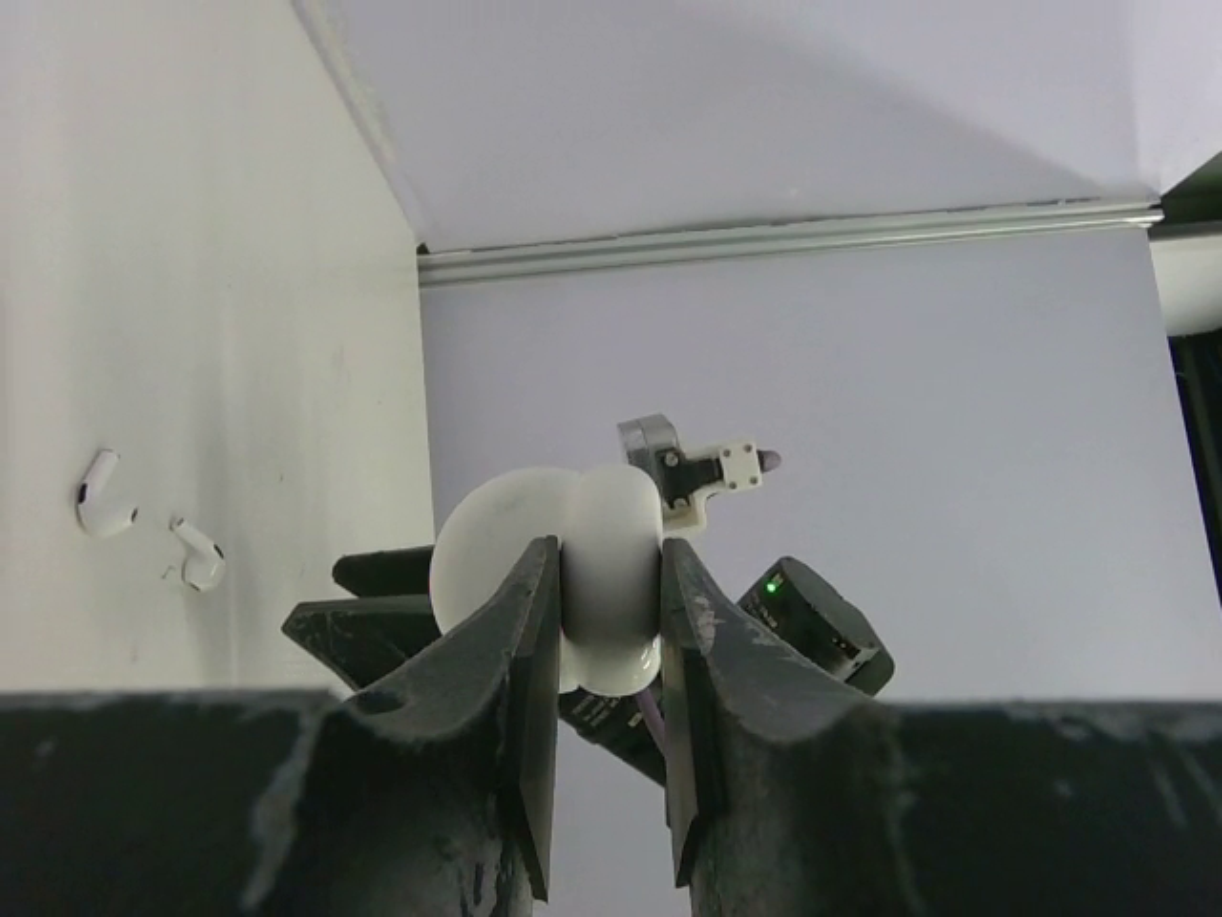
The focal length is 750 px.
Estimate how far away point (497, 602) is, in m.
0.108
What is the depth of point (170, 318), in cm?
31.7
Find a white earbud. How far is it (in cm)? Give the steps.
Location: (100, 516)
Edges: (90, 466), (115, 534)
Apparent size = √((115 − 90)² + (534 − 466)²) = 72 px
True size ≈ 2.6 cm
Depth = focal length × true size ÷ apparent size = 750 × 2.6 ÷ 72 = 27.1 cm
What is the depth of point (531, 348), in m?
0.904
